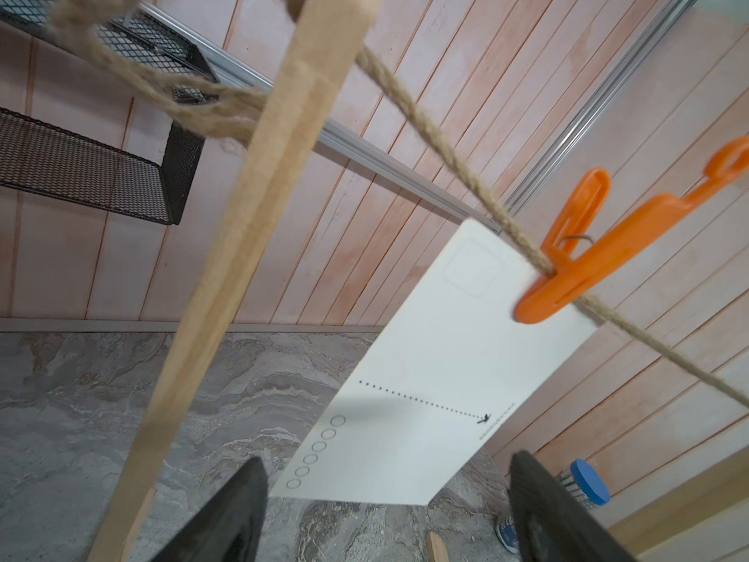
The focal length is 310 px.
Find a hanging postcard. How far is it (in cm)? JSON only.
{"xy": [433, 370], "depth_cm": 13.0}
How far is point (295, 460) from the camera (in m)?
0.129
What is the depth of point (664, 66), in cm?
65.1
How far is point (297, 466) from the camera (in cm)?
13.2
